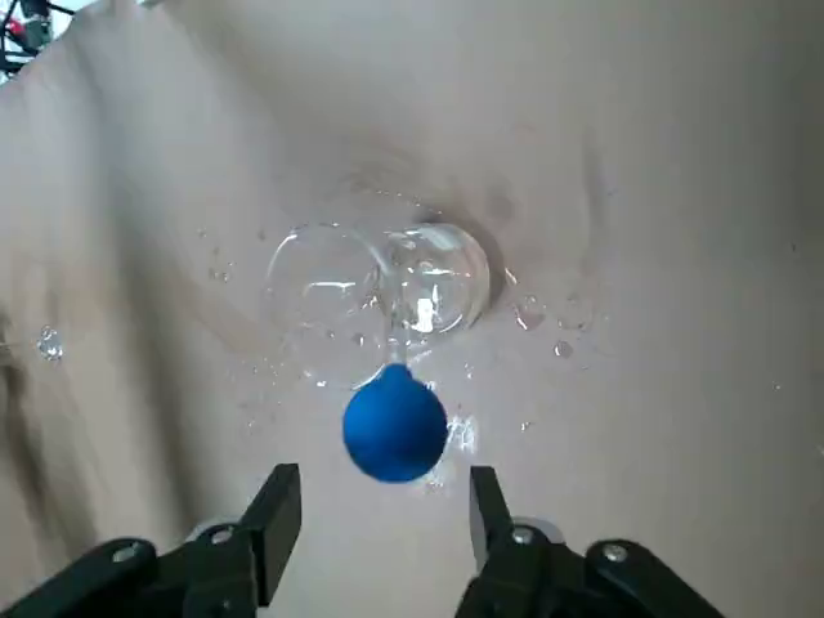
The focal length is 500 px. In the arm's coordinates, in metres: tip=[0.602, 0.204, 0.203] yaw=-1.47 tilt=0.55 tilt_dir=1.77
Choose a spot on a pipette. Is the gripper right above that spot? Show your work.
Pipette: at (394, 426)
Spot straight below the gripper: (388, 484)
Offset right in the picture: about 0.002 m
Offset up in the picture: about 0.020 m
Picture right, in the arm's axes = (cos(yaw), sin(yaw)) = (cos(-1.47), sin(-1.47)) = (0.101, -0.995)
Picture up, in the arm's axes = (-sin(yaw), cos(yaw)) = (0.995, 0.101)
Move = offset right * picture right + offset up * picture up = 0.002 * (0.101, -0.995) + 0.020 * (0.995, 0.101) = (0.020, 0.000) m
Target = tip + move = (0.602, 0.204) + (0.020, 0.000) = (0.622, 0.204) m
Length of the move = sqrt(0.020^2 + 0.000^2) = 0.02000 m
Lined up (within 0.02 m)? 0.02000 >= 0.02, so no
